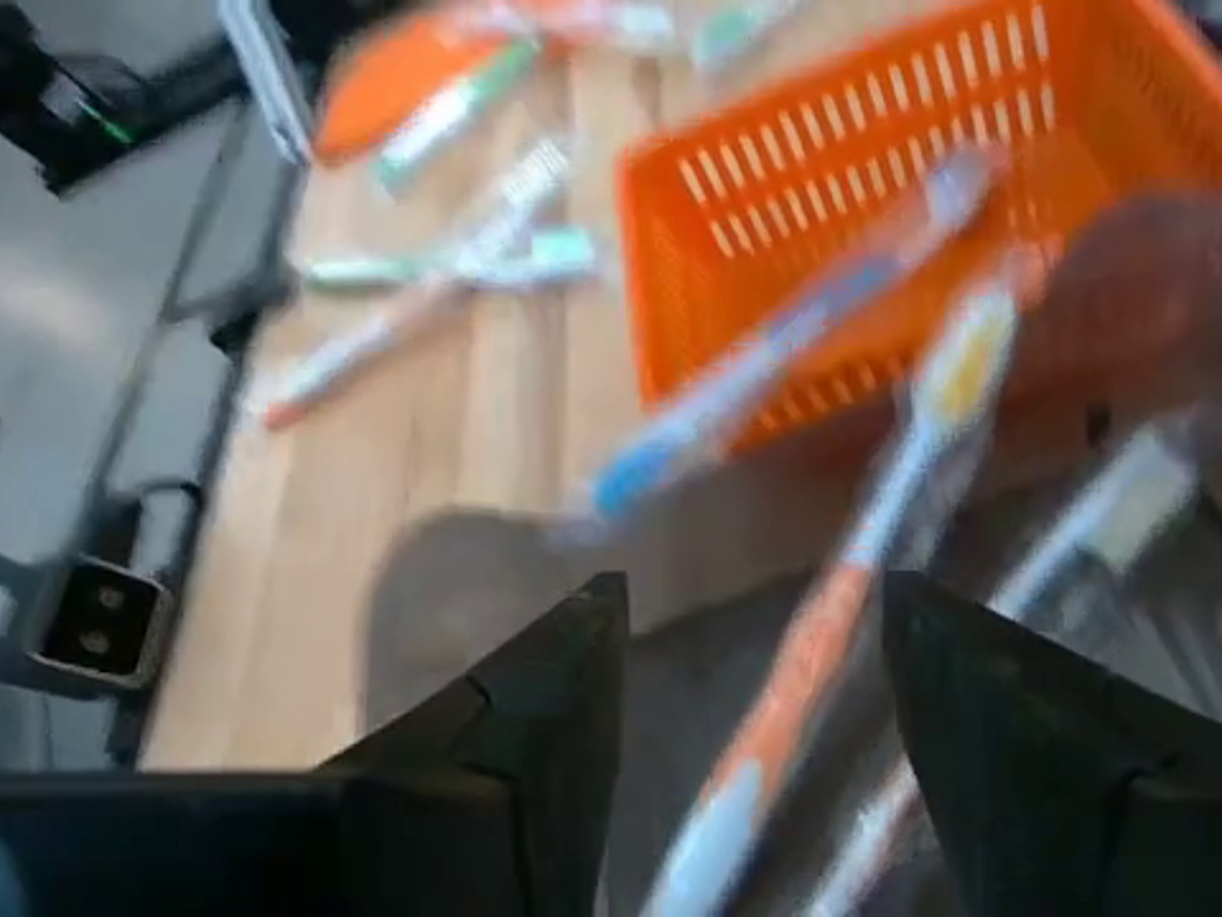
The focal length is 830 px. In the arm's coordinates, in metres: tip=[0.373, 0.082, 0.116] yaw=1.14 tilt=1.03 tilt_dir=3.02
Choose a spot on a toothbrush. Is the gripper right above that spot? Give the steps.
Toothbrush: pixel (966, 360)
Spot straight below the gripper: (930, 782)
Offset right in the picture ≈ 0.033 m
Offset up in the picture ≈ 0.063 m
Picture right, in the arm's axes = (cos(yaw), sin(yaw)) = (cos(1.14), sin(1.14)) = (0.418, 0.909)
Picture up, in the arm's axes = (-sin(yaw), cos(yaw)) = (-0.909, 0.418)
Move = offset right × picture right + offset up × picture up = 0.033 × (0.418, 0.909) + 0.063 × (-0.909, 0.418) = (-0.043, 0.056) m
Goal = tip + move = (0.373, 0.082) + (-0.043, 0.056) = (0.330, 0.138) m
Length of the move = √((-0.043)² + 0.056²) = 0.071 m
Lined up (within 0.02 m)? 0.071 ≥ 0.02, so no
